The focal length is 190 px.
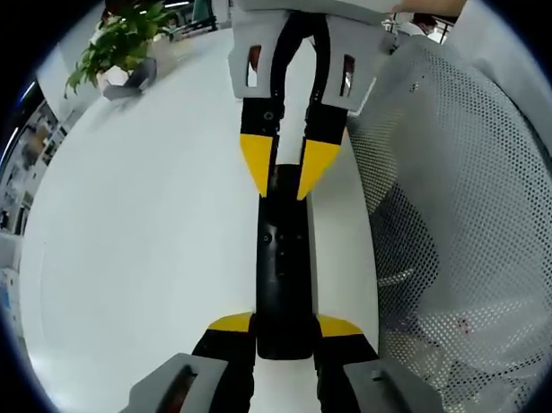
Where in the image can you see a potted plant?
[115,44]

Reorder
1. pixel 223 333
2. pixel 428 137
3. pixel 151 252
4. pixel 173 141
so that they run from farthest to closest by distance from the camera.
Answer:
1. pixel 173 141
2. pixel 151 252
3. pixel 428 137
4. pixel 223 333

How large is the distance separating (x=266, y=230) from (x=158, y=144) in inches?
8.05

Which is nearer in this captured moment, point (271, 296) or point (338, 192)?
point (271, 296)

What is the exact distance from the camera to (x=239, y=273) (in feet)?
0.444

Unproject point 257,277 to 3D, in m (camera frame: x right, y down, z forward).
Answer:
(-0.013, 0.048, 0.124)

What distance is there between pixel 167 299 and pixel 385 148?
249 mm

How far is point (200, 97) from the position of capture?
267mm

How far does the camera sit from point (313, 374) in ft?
0.311

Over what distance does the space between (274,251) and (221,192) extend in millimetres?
79

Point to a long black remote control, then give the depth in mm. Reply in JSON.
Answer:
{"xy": [282, 259], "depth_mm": 123}

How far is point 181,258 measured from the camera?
0.468 feet

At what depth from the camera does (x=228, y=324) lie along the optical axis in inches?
3.24

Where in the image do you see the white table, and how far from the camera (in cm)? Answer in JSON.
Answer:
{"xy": [143, 240], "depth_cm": 15.2}

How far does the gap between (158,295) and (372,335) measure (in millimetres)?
177

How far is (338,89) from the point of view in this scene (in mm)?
93

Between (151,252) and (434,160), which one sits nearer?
(434,160)

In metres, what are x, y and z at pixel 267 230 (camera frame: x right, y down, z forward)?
(-0.006, 0.017, 0.134)

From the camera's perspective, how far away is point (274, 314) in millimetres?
107

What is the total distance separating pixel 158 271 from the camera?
5.42 inches
